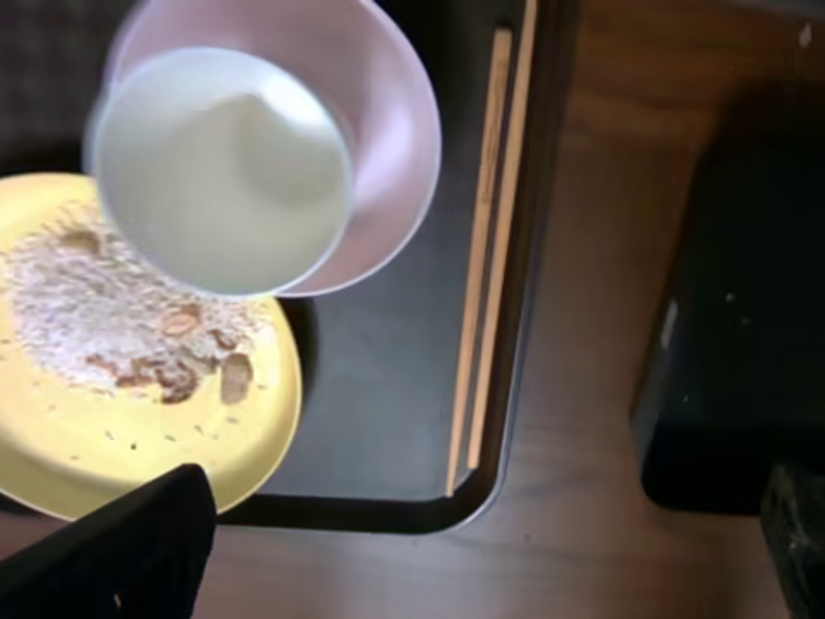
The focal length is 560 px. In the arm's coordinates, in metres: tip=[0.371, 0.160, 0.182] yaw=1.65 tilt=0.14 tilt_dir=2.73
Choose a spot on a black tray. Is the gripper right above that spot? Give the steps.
Black tray: pixel (18, 50)
Where the gripper would land: (452, 264)
Offset right in the image ≈ -0.181 m
Offset up in the image ≈ 0.094 m
Image right, in the arm's axes = (cos(yaw), sin(yaw)) = (cos(1.65), sin(1.65)) = (-0.079, 0.997)
Image up, in the arm's axes = (-sin(yaw), cos(yaw)) = (-0.997, -0.079)
Move = offset right · image right + offset up · image up = -0.181 · (-0.079, 0.997) + 0.094 · (-0.997, -0.079) = (-0.079, -0.188) m
Goal = tip + move = (0.371, 0.160) + (-0.079, -0.188) = (0.292, -0.028) m
Length of the move = √((-0.079)² + (-0.188)²) = 0.204 m
Lined up (within 0.02 m)? 0.204 ≥ 0.02, so no
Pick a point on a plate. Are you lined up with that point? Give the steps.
Plate: pixel (62, 444)
Where the gripper would land: (452, 264)
Offset right in the image ≈ -0.208 m
Offset up in the image ≈ -0.097 m
Image right, in the arm's axes = (cos(yaw), sin(yaw)) = (cos(1.65), sin(1.65)) = (-0.079, 0.997)
Image up, in the arm's axes = (-sin(yaw), cos(yaw)) = (-0.997, -0.079)
Move = offset right · image right + offset up · image up = -0.208 · (-0.079, 0.997) + (-0.097) · (-0.997, -0.079) = (0.113, -0.200) m
Goal = tip + move = (0.371, 0.160) + (0.113, -0.200) = (0.484, -0.040) m
Length of the move = √(0.113² + (-0.200)²) = 0.230 m
Lined up (within 0.02 m)? 0.230 ≥ 0.02, so no
